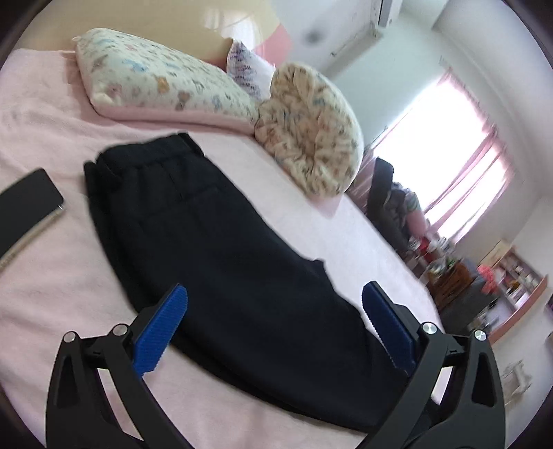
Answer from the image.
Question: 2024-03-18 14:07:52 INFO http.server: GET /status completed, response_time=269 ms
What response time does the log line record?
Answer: 269 ms

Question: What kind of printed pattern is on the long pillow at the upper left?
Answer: leafy

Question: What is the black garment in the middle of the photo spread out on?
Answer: on the bed

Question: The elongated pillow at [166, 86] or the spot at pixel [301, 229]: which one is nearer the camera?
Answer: That would be the elongated pillow at [166, 86].

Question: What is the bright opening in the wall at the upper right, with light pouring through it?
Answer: window

